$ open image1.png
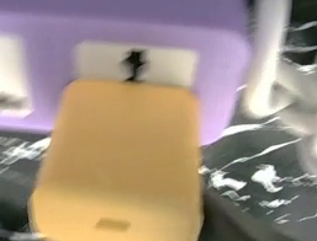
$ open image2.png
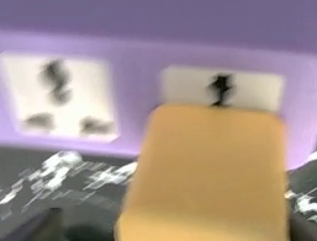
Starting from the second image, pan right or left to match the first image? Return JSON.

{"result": "right"}

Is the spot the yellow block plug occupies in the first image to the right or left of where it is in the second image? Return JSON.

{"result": "left"}

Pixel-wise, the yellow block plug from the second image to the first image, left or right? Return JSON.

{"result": "left"}

